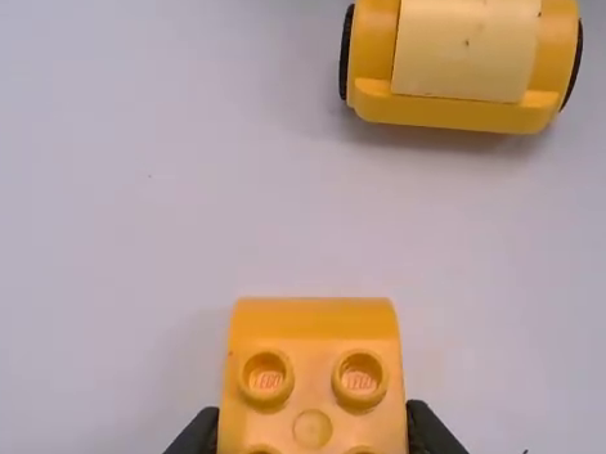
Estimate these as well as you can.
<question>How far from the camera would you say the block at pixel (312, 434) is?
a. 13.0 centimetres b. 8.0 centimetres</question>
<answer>b</answer>
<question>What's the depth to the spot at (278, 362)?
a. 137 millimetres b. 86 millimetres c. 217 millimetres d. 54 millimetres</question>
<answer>b</answer>
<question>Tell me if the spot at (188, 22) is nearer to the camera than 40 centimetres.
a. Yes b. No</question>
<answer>a</answer>
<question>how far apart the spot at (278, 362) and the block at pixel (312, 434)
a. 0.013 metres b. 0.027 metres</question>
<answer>a</answer>
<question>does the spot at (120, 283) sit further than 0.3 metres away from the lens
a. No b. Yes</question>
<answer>a</answer>
